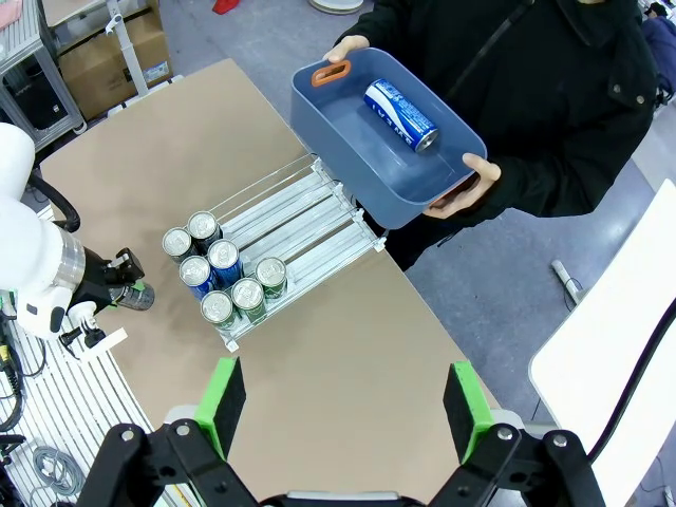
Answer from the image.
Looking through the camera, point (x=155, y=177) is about 78.3cm away.
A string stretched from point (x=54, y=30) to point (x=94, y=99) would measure 52.5cm.
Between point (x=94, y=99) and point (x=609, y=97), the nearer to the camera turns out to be point (x=609, y=97).
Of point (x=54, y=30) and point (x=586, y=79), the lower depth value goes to point (x=586, y=79).
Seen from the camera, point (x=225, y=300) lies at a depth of 58.4cm.
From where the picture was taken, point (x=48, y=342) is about 74.8cm away.
